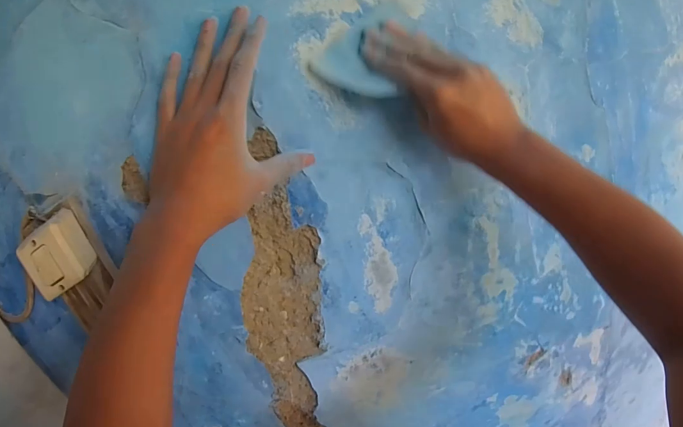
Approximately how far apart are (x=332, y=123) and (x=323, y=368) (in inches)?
10.68

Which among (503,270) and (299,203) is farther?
(503,270)

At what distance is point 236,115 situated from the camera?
287mm

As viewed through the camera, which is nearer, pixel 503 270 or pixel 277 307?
pixel 277 307

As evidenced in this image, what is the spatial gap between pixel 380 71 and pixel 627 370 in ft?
2.575

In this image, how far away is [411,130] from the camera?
14.52 inches

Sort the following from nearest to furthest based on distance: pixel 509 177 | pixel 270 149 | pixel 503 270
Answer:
pixel 509 177, pixel 270 149, pixel 503 270

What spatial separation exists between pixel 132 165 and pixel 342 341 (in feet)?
0.947

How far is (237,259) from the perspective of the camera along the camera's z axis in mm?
369

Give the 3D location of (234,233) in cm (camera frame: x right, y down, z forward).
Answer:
(-10.1, 1.7, 36.1)

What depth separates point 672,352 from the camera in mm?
206

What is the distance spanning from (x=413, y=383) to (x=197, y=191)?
1.223 ft

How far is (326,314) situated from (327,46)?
0.268 meters

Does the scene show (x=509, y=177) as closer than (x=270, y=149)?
Yes

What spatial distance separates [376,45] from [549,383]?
59.2 cm

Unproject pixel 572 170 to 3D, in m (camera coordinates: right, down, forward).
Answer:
(0.182, -0.038, 0.274)

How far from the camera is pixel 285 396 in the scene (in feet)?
1.418

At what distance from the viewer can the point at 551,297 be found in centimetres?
48.7

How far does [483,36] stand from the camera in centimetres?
35.1

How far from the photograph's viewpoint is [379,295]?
42.0 cm

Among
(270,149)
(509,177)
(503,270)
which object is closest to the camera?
(509,177)

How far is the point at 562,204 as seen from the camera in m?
0.279

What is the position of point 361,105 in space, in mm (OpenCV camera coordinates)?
(16, -99, 351)
